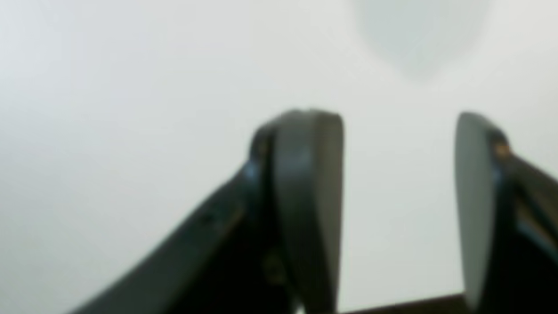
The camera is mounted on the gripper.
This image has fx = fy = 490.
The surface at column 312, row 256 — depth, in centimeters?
Close to 8.9 cm.
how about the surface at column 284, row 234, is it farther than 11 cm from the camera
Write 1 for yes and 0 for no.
0
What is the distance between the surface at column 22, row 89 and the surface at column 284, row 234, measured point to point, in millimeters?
Just about 164 mm.
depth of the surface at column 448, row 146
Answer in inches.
Depth: 8.4 in.
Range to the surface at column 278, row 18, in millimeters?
It's 219 mm away.
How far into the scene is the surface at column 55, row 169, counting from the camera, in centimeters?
Roughly 21.3 cm.
